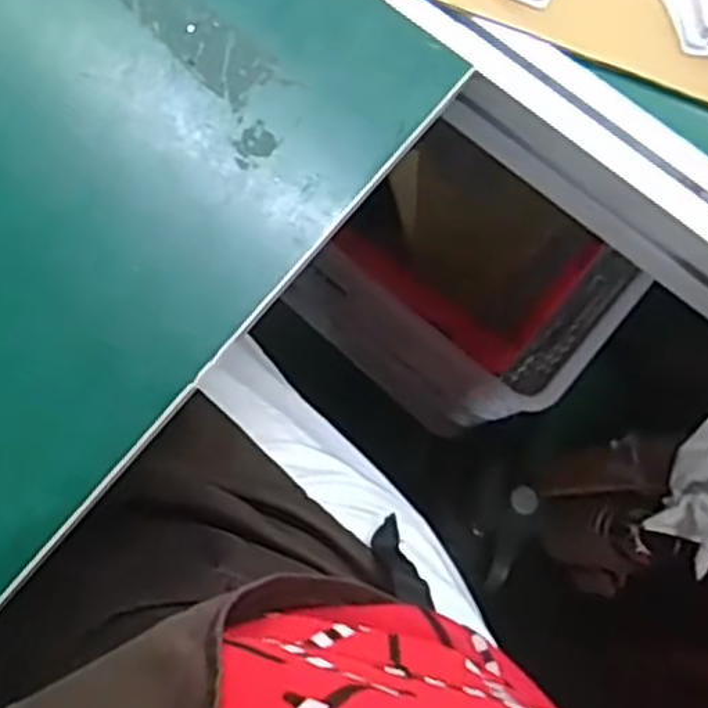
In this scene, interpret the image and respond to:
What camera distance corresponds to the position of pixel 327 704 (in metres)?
0.25

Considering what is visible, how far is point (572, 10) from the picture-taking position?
1.515ft

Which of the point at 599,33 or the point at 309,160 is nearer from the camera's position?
the point at 309,160

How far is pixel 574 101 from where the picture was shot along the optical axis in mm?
465

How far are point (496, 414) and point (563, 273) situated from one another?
0.18 metres

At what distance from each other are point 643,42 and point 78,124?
0.31m

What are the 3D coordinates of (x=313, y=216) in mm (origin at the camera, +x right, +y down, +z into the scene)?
(-21, -69, 411)

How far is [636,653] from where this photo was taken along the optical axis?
3.225ft

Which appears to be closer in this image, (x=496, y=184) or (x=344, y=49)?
(x=344, y=49)

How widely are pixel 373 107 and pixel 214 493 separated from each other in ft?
0.83

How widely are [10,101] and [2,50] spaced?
30mm

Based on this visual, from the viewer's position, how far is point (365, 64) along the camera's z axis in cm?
43.6

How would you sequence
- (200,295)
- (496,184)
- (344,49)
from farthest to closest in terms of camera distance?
(496,184)
(344,49)
(200,295)

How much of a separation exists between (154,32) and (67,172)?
9.1 centimetres

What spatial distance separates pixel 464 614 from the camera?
0.59 metres

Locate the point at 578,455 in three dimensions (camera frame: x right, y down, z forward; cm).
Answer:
(23.9, 10.4, 98.2)

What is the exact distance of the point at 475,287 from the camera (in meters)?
0.93

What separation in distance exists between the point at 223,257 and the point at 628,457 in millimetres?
605

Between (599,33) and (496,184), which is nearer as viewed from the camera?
(599,33)

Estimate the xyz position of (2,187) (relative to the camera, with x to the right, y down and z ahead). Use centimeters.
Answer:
(-17.6, -8.3, 38.8)

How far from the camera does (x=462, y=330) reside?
92.6cm

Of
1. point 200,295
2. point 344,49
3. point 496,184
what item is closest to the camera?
point 200,295

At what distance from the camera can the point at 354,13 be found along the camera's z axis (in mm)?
443
